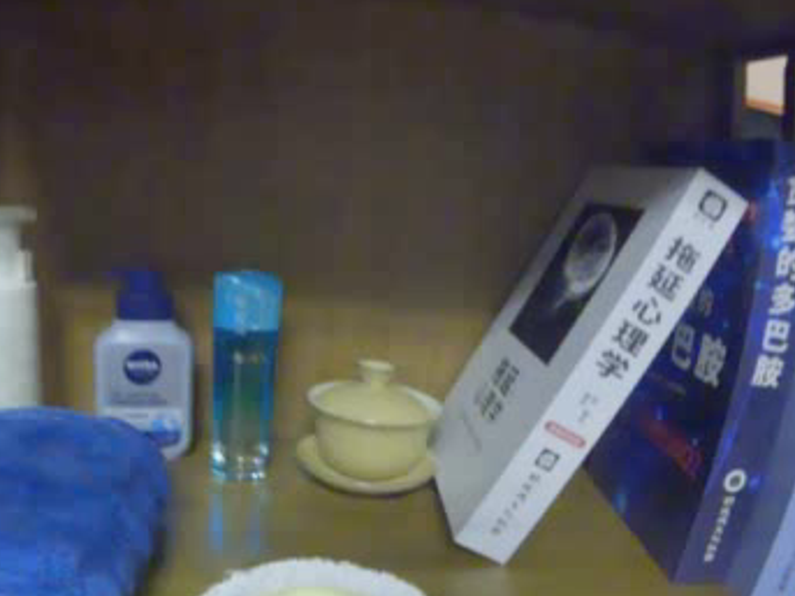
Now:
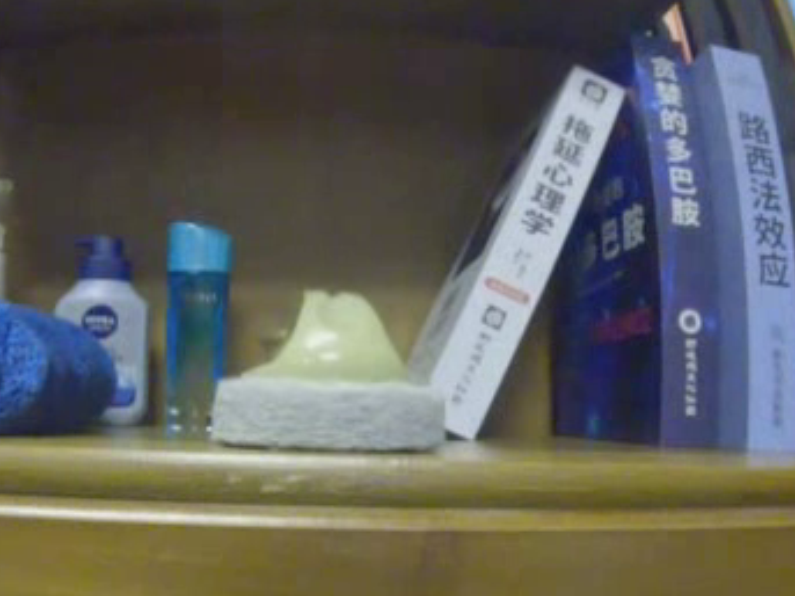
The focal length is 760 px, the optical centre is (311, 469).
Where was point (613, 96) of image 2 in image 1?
[732, 212]
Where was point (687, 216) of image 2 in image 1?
[768, 376]
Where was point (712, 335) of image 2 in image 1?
[752, 494]
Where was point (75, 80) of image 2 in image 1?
[95, 46]
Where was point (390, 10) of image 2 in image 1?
out of view
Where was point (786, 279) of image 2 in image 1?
out of view
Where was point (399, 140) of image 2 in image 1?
[472, 140]
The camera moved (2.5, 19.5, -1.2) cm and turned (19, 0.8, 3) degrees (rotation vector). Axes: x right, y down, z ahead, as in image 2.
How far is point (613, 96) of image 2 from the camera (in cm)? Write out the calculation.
Match in image 1: (732, 212)
Lens distortion: too large to triangulate
Depth by eye: about 35.7 cm
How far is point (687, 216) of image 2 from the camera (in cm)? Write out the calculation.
Match in image 1: (768, 376)
Lens distortion: too large to triangulate
Depth by eye: about 34.2 cm
